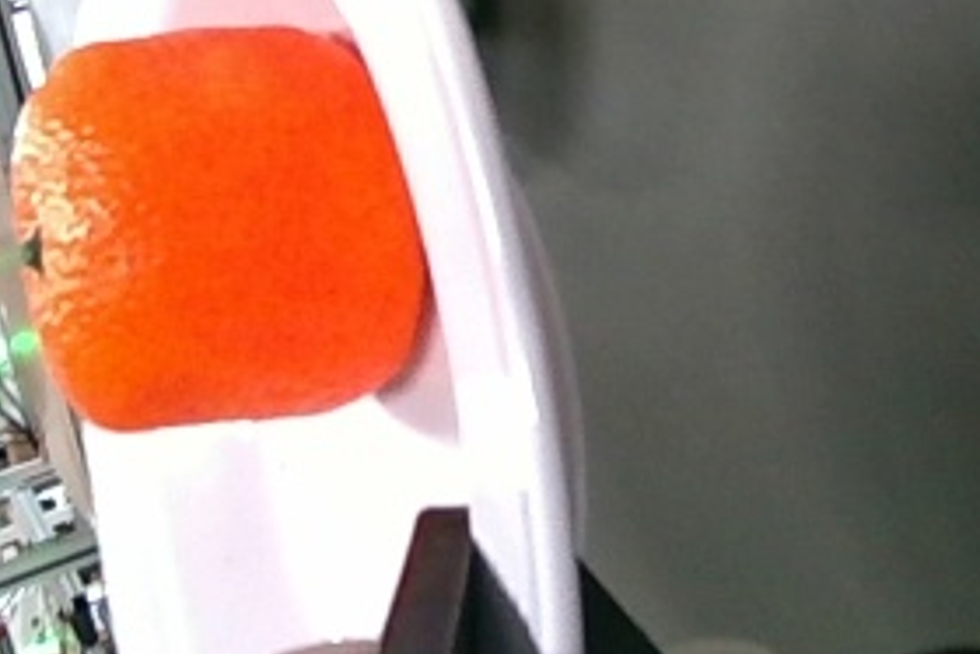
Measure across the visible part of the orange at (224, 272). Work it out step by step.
Actual size ≈ 5.9 cm
Opposite edges: (189, 33), (246, 417)
Size in pixels = √((246 - 189)² + (417 - 33)²) = 388 px
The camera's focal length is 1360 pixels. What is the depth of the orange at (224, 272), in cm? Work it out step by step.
Depth = focal length × actual size / size in pixels = 1360 × 5.9 / 388 = 20.7 cm
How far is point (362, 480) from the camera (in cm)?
23.9
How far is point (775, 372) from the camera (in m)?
0.35
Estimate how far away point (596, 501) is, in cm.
46.6
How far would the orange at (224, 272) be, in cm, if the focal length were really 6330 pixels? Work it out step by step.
Depth = focal length × actual size / size in pixels = 6330 × 5.9 / 388 = 96.3 cm
